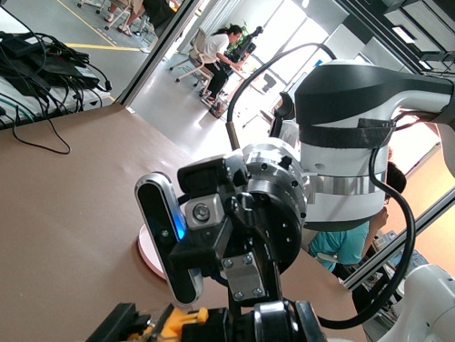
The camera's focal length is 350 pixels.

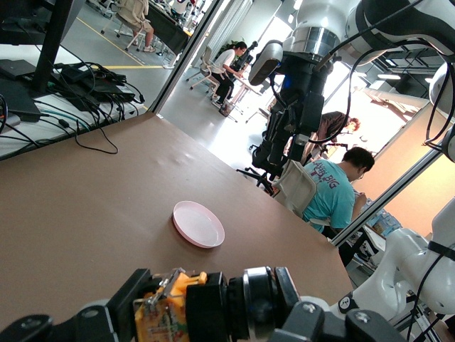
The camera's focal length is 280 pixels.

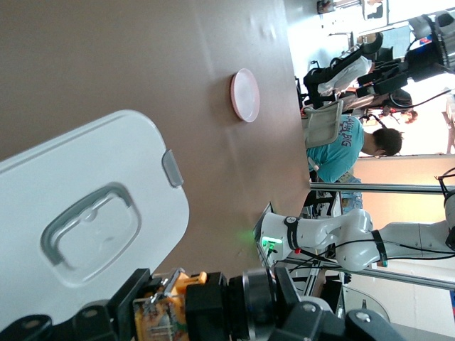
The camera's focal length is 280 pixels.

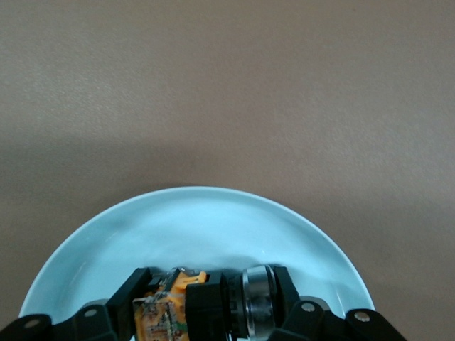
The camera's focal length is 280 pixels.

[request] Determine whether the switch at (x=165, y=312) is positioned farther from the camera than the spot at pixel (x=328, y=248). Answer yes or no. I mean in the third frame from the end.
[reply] no
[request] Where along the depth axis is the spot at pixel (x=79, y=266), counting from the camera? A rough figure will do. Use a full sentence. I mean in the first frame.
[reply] Along the camera's viewing axis, the spot at pixel (x=79, y=266) is 637 millimeters out.
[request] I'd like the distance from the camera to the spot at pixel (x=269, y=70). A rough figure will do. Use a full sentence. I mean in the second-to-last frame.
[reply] The camera sees the spot at pixel (x=269, y=70) at a depth of 1189 millimeters.
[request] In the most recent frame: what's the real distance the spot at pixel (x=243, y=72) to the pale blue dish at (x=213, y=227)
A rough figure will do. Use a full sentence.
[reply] distance from the spot at pixel (x=243, y=72) to the pale blue dish at (x=213, y=227) is roughly 86 millimeters
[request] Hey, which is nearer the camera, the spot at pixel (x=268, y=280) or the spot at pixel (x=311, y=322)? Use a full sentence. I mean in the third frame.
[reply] Out of the spot at pixel (x=268, y=280) and the spot at pixel (x=311, y=322), closest to the camera is the spot at pixel (x=311, y=322).
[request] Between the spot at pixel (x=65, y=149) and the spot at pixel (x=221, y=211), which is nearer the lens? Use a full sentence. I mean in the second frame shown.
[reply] Measured from the camera, the closer of the spot at pixel (x=221, y=211) and the spot at pixel (x=65, y=149) is the spot at pixel (x=65, y=149).
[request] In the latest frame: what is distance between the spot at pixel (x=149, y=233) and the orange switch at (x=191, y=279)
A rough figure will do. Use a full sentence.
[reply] The orange switch at (x=191, y=279) lies at a distance from the spot at pixel (x=149, y=233) of about 35 millimeters.
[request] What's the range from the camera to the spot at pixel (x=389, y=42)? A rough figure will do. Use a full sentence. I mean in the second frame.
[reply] Relative to the camera, the spot at pixel (x=389, y=42) sits at a depth of 467 millimeters.
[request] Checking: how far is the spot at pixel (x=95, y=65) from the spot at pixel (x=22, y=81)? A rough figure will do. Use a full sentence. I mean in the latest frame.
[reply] Going straight from the spot at pixel (x=95, y=65) to the spot at pixel (x=22, y=81) covers 40 millimeters.
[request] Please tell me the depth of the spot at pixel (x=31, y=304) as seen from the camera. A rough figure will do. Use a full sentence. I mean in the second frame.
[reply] The spot at pixel (x=31, y=304) appears at a camera distance of 438 millimeters.
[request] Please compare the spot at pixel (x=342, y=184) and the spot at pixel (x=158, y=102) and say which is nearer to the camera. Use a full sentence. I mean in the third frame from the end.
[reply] Between the spot at pixel (x=158, y=102) and the spot at pixel (x=342, y=184), the nearer to the camera turns out to be the spot at pixel (x=158, y=102).
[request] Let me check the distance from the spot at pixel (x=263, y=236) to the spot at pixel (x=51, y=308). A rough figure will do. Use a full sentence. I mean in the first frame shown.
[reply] The 3D distance between the spot at pixel (x=263, y=236) and the spot at pixel (x=51, y=308) comes to 423 millimeters.
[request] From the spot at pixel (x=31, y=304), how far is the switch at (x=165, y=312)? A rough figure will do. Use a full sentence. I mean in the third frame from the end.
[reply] The straight-line distance between the spot at pixel (x=31, y=304) and the switch at (x=165, y=312) is 451 millimeters.
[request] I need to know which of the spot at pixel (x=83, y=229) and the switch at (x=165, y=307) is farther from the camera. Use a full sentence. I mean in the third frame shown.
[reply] Ranking the spot at pixel (x=83, y=229) and the switch at (x=165, y=307) by depth, the farther comes out as the spot at pixel (x=83, y=229).
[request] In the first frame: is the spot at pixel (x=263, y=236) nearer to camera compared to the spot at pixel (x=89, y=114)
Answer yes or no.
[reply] yes
